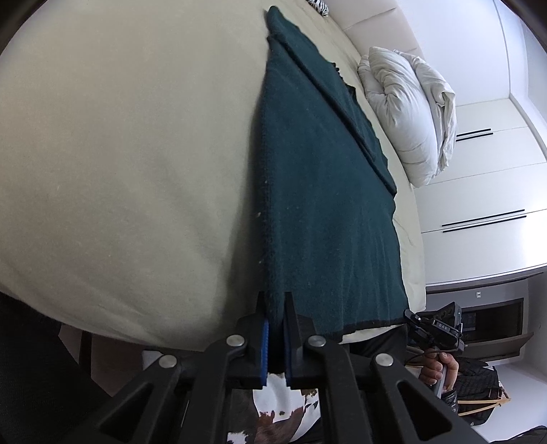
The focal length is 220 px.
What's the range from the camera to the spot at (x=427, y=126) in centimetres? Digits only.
67.5
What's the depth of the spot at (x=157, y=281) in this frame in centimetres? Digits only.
8.5
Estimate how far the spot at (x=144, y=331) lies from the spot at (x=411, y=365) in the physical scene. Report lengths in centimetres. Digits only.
52.8
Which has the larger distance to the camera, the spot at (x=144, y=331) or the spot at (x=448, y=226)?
spot at (x=448, y=226)
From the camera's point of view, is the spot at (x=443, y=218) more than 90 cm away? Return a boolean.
true
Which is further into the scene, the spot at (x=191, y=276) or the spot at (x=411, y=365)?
spot at (x=411, y=365)
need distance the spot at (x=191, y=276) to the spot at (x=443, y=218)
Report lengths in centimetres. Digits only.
220.1
